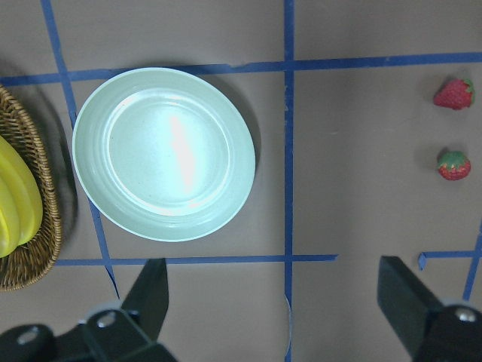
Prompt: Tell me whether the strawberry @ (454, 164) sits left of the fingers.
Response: No

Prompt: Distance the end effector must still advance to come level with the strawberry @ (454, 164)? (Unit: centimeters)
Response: 22.4 centimeters

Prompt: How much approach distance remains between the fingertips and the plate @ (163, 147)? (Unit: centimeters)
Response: 24.0 centimeters

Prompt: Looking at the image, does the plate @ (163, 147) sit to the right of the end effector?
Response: No

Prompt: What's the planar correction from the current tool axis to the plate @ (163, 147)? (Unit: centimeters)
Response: Left by 11.0 centimeters, up by 2.6 centimeters

